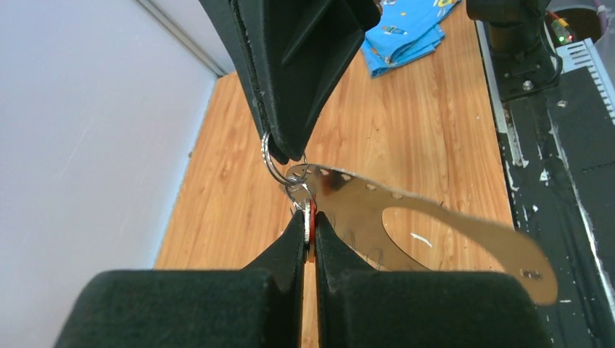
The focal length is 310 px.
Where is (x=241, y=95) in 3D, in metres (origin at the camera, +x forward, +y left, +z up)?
(0.850, 0.193, 0.222)

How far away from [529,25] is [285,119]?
46.4 cm

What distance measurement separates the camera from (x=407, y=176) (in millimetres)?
480

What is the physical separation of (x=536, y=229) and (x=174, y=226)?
70.3cm

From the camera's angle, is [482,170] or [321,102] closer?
[321,102]

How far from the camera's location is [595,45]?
1.379 feet

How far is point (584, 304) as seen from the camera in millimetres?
311

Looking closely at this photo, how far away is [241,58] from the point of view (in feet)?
0.388

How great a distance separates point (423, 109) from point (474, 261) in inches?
10.09

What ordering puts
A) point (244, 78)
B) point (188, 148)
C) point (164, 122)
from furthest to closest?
point (188, 148) → point (164, 122) → point (244, 78)

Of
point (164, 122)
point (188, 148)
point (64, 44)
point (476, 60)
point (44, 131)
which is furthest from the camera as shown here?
point (188, 148)

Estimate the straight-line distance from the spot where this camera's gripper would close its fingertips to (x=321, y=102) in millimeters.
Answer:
53

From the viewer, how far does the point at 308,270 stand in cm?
8.4

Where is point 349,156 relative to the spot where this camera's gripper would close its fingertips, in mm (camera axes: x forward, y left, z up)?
(408, -65, 54)

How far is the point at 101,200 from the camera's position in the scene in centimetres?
66.4

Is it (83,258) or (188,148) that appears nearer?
(83,258)

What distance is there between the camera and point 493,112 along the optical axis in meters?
0.462

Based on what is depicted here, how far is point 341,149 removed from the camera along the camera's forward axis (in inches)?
22.59

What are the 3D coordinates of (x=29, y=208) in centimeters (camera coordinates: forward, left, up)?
(56.0, 51.4, -5.7)

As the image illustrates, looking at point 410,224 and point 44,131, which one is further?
point 44,131

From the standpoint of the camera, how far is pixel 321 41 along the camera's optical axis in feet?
0.464

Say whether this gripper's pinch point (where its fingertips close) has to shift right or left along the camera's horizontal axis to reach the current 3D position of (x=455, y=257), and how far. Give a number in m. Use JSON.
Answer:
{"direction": "right", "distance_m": 0.180}

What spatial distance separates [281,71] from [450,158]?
1.314ft

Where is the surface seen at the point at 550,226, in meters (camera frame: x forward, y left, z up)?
(0.354, -0.272, -0.057)

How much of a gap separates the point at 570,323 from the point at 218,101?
2.882 feet

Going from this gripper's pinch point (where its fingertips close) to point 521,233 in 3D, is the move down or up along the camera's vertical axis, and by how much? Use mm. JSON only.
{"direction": "down", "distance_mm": 48}

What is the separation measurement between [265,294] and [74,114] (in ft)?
2.606
